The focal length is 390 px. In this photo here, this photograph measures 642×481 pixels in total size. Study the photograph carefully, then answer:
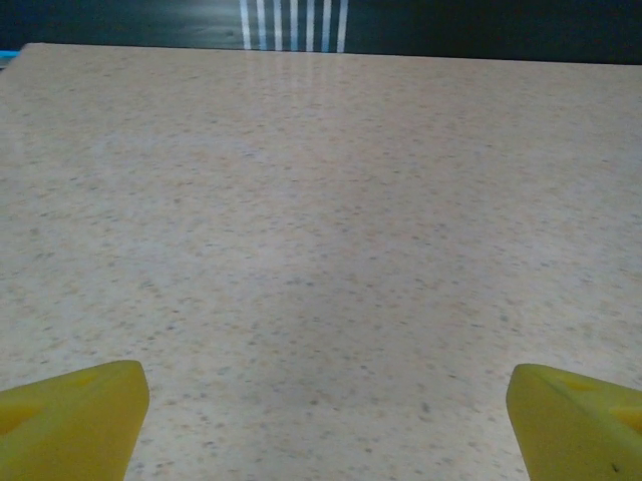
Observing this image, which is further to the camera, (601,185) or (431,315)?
(601,185)

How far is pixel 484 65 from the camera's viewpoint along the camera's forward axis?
0.467 metres

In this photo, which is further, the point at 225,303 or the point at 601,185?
the point at 601,185

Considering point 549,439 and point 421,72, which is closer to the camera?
point 549,439

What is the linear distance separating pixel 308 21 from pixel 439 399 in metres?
0.414

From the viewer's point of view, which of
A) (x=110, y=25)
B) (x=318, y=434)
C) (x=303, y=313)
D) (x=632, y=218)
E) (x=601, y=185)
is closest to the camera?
(x=318, y=434)

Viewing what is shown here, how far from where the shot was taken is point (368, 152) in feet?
1.180

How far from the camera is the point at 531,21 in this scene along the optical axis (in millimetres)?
448

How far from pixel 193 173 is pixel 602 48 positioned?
50.9cm

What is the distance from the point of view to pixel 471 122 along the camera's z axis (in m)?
0.395

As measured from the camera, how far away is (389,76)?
44.1 cm

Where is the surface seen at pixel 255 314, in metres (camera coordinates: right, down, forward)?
(-0.043, 0.049, 0.256)

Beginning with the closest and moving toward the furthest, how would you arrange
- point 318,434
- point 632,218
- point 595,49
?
point 318,434, point 632,218, point 595,49

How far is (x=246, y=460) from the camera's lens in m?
0.204

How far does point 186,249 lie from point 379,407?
171mm

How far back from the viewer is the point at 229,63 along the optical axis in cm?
44.4

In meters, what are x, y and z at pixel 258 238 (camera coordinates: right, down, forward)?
(-0.047, -0.001, 0.293)

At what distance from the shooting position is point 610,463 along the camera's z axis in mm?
63

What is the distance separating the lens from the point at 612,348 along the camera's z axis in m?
0.252

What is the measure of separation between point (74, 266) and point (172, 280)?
0.071 meters

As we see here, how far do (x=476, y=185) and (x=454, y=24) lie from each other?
233mm

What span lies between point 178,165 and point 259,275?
136 mm

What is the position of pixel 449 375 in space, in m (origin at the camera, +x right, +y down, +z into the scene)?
(0.079, 0.083, 0.237)
